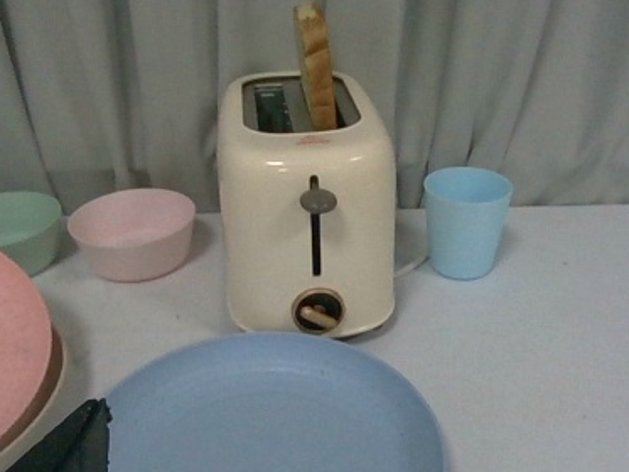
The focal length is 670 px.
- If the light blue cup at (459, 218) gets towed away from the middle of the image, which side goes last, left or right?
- Left
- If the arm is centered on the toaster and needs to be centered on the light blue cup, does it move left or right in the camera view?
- Right
